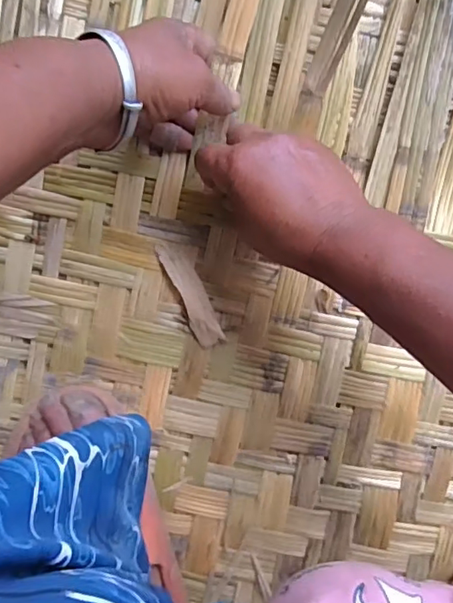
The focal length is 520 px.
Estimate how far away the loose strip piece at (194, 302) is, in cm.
40.1
